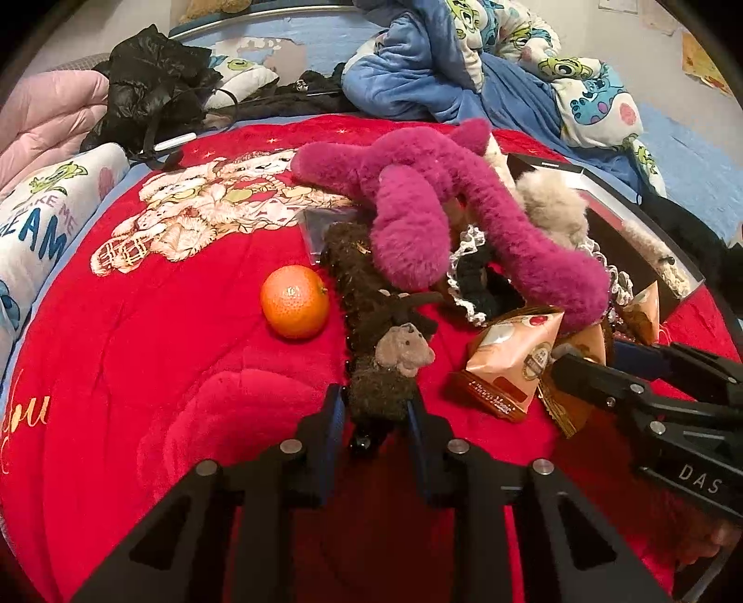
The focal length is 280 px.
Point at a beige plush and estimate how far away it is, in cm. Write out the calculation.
Position in the image: (403, 348)
Edges: (386, 332), (417, 371)
Size in the image = sqrt((417 - 386)^2 + (371 - 332)^2) = 50 px
True size: about 2.0 cm
Distance from the camera = focal length * true size / size in the image = 280 * 2.0 / 50 = 11.2 cm
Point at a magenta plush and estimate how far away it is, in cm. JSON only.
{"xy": [411, 170], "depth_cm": 15.8}
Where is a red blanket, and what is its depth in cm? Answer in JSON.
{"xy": [148, 369], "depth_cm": 12.1}
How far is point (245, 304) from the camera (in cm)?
15.9
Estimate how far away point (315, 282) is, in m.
0.143
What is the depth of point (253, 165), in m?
0.327
